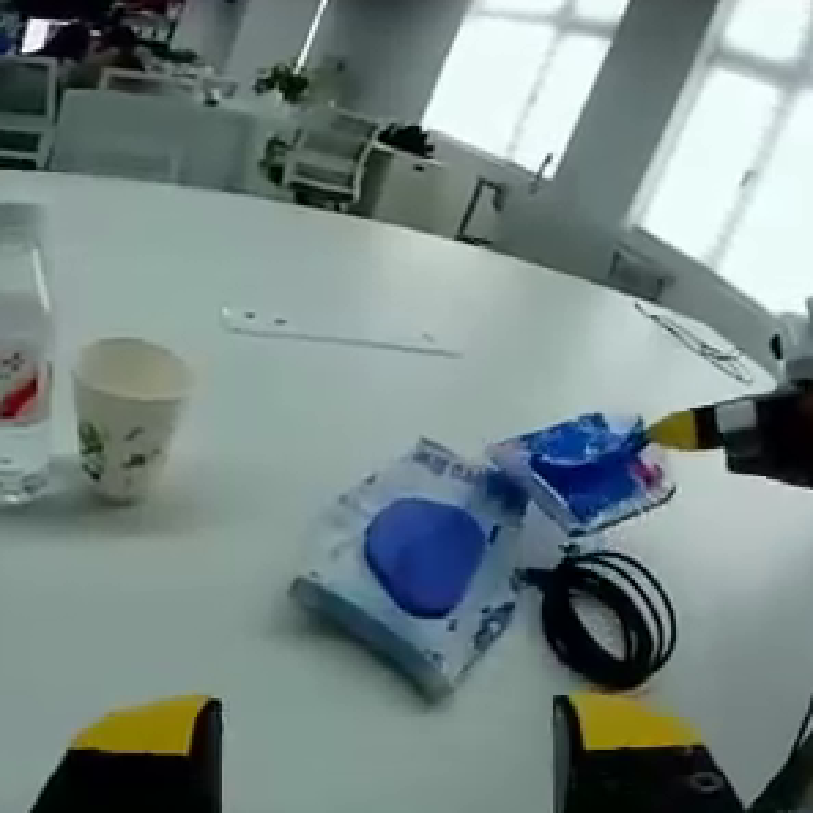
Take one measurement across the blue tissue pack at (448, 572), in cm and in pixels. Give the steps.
Real span ≈ 13.5 cm
Edges: (343, 496), (511, 618)
Span in pixels = √((511 - 343)² + (618 - 496)²) = 208 px
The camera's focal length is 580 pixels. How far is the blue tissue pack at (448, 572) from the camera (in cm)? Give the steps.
Distance from the camera = focal length × real span / span in pixels = 580 × 13.5 / 208 = 37.6 cm
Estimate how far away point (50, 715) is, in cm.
20.5
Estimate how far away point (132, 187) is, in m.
0.87
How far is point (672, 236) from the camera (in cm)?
256.9
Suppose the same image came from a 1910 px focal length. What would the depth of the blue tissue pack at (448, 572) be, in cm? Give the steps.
Distance from the camera = focal length × real span / span in pixels = 1910 × 13.5 / 208 = 124.0 cm
